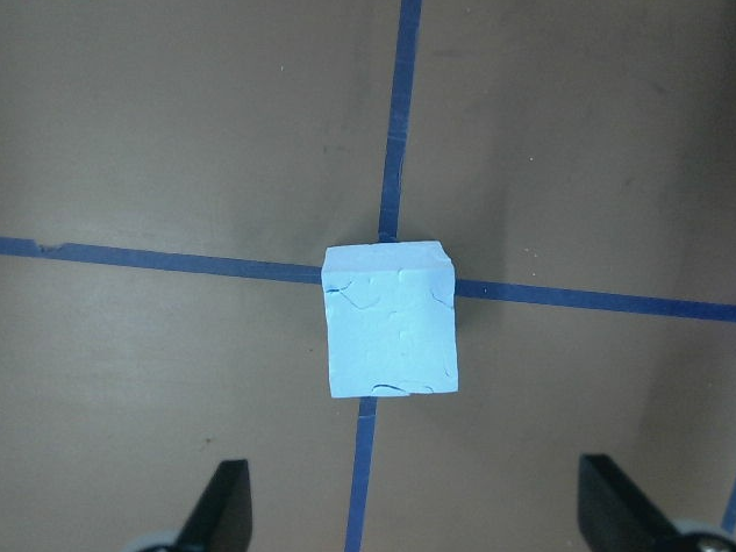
what depth is pixel (411, 95) at
Give it in centimetres. -> 27.3cm
So how far away from us is pixel (51, 131) in this picture, in centimetres? -> 27.8cm
is pixel (205, 507) nearer to camera compared to pixel (476, 445)
(yes/no) -> yes
Camera distance of pixel (687, 50), in centimetres? -> 26.7cm
Give me the range from the camera to pixel (495, 328). Give it in centimetres. -> 30.5cm
What distance is pixel (294, 293) from the camera at, in centimetres? -> 30.0cm
